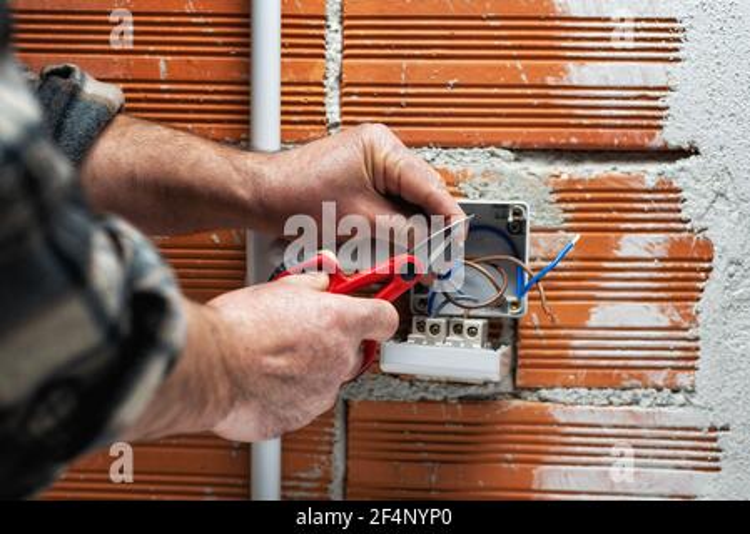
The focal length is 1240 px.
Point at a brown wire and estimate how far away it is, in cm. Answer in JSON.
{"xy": [498, 286], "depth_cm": 86.3}
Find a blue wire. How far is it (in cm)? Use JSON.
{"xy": [510, 244], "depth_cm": 86.8}
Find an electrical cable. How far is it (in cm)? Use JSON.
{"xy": [548, 266], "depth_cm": 86.6}
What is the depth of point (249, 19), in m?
0.89
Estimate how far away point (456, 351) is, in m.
0.84
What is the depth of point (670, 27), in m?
0.87
